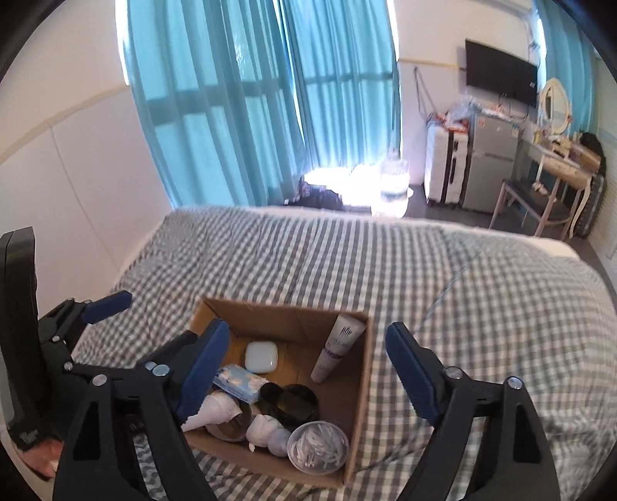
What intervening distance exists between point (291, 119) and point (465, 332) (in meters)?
2.078

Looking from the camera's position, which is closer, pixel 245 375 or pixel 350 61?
pixel 245 375

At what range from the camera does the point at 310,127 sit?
78.87 inches

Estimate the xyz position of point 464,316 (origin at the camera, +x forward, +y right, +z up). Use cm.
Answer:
(28.1, 22.5, -8.3)

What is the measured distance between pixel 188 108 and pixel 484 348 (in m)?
1.275

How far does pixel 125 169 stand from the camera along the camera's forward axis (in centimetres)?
58.0

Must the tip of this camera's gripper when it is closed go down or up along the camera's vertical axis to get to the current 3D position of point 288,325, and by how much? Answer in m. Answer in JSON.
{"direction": "down", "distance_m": 0.049}

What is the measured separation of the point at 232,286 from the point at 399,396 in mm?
346

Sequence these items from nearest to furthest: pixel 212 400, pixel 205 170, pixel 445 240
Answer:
pixel 212 400
pixel 445 240
pixel 205 170

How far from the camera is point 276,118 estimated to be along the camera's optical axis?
153.4 centimetres

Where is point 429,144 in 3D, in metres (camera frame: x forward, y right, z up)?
(1.565, 0.966, 0.909)

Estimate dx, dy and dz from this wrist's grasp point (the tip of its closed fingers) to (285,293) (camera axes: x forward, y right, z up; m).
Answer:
(0.279, -0.041, -0.024)

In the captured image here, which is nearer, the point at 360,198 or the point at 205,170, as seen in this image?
the point at 205,170

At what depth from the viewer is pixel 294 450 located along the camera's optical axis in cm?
17.9

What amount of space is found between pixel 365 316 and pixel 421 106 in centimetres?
204.9

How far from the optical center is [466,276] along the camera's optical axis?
31.8cm

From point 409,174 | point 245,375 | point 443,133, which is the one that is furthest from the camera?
point 409,174

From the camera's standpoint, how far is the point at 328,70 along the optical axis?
1.605 metres

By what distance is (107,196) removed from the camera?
534 millimetres

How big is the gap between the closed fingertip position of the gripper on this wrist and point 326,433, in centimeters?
14.5

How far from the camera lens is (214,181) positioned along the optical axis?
3.675 feet

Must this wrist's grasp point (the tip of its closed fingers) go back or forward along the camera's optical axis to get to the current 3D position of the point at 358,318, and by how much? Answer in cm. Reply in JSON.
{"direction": "forward", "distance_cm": 12.0}

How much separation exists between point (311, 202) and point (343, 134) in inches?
31.26

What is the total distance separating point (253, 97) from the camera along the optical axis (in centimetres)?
125.4

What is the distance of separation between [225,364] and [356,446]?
24.5cm

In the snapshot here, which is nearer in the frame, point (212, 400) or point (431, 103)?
point (212, 400)

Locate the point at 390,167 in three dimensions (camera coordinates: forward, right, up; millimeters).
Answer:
(1467, 561, 622)
